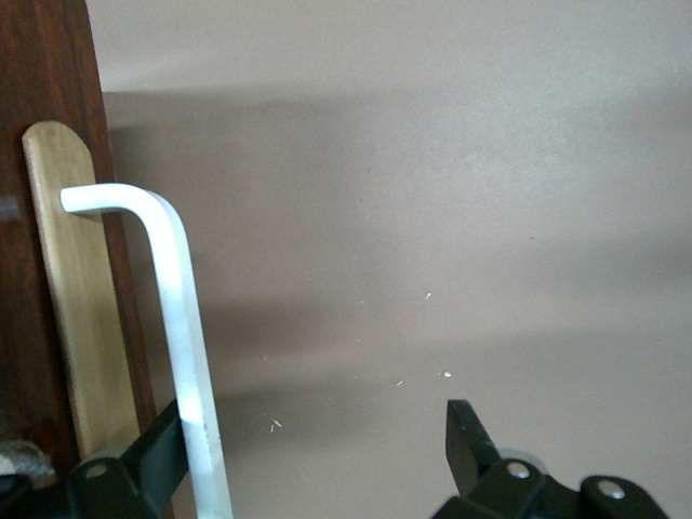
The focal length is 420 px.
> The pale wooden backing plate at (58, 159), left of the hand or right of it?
Left, no doubt.
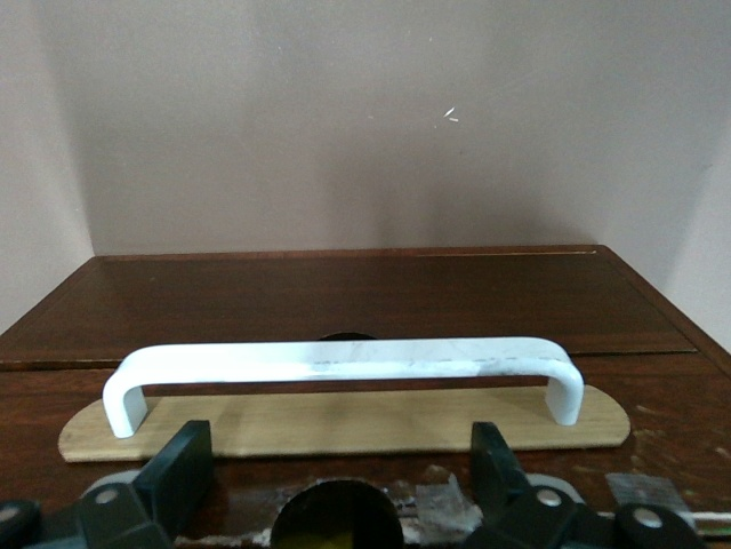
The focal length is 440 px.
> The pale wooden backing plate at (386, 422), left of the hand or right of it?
Right, no doubt.
